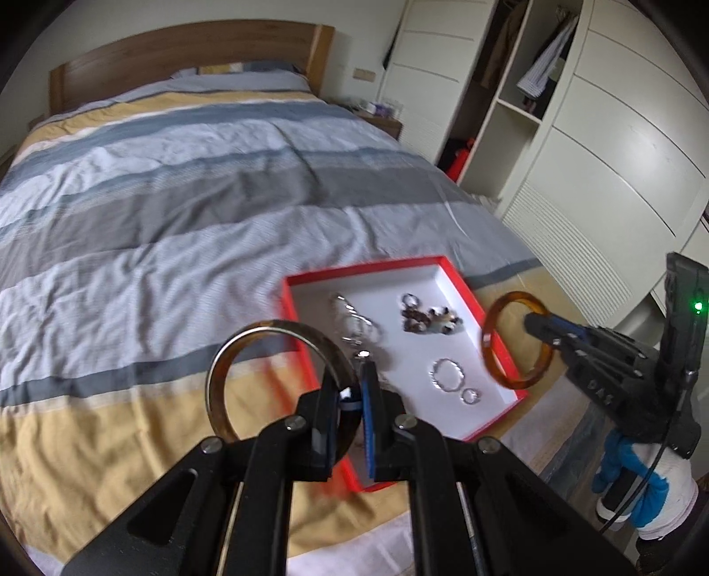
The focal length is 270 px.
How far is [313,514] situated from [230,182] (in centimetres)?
46.3

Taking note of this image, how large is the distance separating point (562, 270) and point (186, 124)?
1.502 meters

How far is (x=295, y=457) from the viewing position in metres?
0.066

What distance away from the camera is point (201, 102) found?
2.628 ft

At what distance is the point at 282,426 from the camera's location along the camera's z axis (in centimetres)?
7.3

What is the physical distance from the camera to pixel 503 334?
316 millimetres

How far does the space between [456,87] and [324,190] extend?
130.1 centimetres

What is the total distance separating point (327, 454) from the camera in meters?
0.067

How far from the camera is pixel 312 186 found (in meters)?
0.423

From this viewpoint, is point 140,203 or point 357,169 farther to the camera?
point 357,169

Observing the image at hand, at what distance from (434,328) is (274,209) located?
0.883 feet

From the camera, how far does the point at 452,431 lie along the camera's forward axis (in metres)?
0.231

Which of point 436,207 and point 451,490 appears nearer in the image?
point 451,490

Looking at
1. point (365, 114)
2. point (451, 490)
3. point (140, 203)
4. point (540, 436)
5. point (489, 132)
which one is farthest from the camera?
point (365, 114)

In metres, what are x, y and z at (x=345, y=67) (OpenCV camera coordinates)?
(-0.039, -1.579, 1.367)

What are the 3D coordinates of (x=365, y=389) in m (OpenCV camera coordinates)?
(0.005, 0.034, 0.097)

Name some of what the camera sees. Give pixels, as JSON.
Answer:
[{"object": "beaded bracelet", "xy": [428, 316]}, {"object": "chain", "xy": [355, 319]}, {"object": "dark amber bangle", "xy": [231, 368]}, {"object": "wardrobe", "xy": [621, 155]}]

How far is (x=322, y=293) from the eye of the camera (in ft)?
0.964
